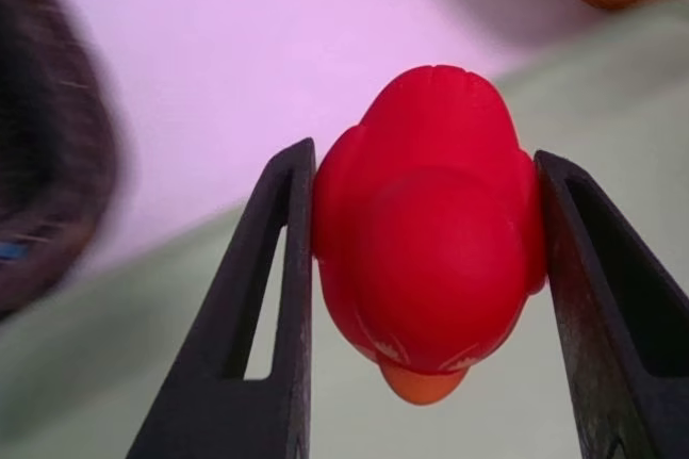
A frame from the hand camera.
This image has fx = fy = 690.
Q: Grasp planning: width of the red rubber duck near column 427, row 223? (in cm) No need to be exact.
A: 4 centimetres
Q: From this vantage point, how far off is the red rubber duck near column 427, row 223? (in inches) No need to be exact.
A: 3 inches
